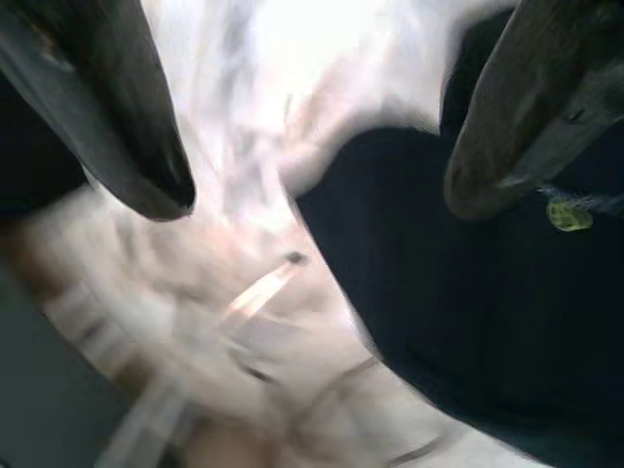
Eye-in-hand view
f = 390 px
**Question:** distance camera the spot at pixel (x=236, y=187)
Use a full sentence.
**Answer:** The spot at pixel (x=236, y=187) appears at a camera distance of 0.986m.

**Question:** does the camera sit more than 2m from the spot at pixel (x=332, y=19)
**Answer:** no

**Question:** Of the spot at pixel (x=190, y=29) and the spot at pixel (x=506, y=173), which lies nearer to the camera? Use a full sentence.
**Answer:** In the comparison between the spot at pixel (x=190, y=29) and the spot at pixel (x=506, y=173), the closer to the camera is the spot at pixel (x=506, y=173).

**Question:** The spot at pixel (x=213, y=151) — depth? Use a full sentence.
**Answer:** The camera is separated from the spot at pixel (x=213, y=151) by 0.956m.

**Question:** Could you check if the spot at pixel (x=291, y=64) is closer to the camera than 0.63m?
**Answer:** no

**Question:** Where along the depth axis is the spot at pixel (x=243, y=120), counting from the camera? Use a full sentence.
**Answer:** From the lens, the spot at pixel (x=243, y=120) is about 0.892m away.

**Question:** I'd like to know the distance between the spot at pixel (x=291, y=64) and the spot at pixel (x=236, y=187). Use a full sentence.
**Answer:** In the real scene, the spot at pixel (x=291, y=64) and the spot at pixel (x=236, y=187) are separated by 0.327m, point to point.

